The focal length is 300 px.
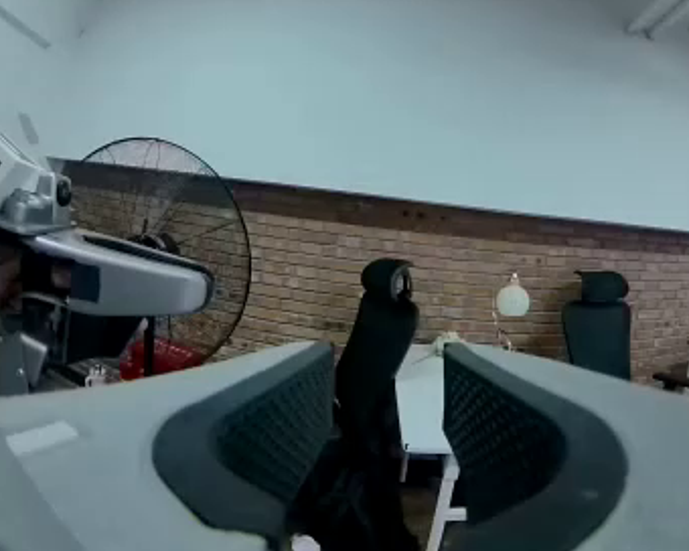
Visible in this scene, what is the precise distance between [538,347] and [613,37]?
77.25 inches

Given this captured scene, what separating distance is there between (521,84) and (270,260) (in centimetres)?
160.0

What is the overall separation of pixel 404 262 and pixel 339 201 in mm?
555

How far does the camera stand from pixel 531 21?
3.720 feet

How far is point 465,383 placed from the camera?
0.09m

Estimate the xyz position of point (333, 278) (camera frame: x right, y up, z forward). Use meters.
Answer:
(-0.055, -0.016, 1.533)

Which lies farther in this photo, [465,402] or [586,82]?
[586,82]

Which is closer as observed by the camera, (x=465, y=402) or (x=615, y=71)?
(x=465, y=402)

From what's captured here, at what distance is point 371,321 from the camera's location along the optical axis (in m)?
1.28

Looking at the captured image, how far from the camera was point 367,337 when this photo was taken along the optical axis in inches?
49.48

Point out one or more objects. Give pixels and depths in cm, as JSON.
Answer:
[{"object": "white table", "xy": [412, 430], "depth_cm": 76.1}]

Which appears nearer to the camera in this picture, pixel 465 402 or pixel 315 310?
pixel 465 402

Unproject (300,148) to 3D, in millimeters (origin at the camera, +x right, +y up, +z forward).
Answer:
(-217, 583, 1353)

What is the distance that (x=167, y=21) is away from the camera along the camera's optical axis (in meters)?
1.37

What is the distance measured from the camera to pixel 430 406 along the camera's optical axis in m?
0.89

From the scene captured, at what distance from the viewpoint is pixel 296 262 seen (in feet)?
5.08

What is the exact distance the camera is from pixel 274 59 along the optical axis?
4.333ft

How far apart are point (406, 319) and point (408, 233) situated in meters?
0.56
